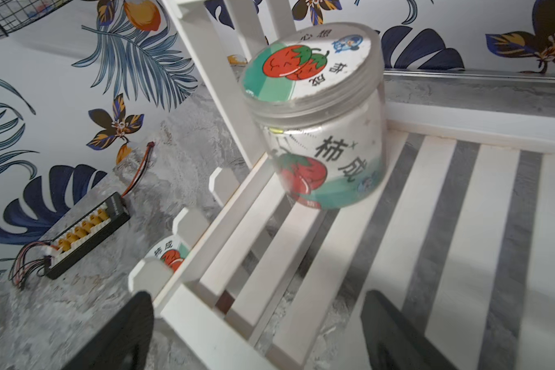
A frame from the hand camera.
Q: Would moving the gripper 8 in in its pointing direction leave it still before the tomato-lidded jar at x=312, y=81? Answer yes or no.
A: no
Q: Which way is the tomato-lidded jar from the fingertips, left or right, and how far?
A: In the left-right direction, the tomato-lidded jar is displaced from the claw by 1.0 in right.
Q: up or down, tool frame, gripper line to the tomato-lidded jar, how far
A: To bring the jaws onto the tomato-lidded jar vertically in the wrist view, the gripper should travel 2.1 in up.
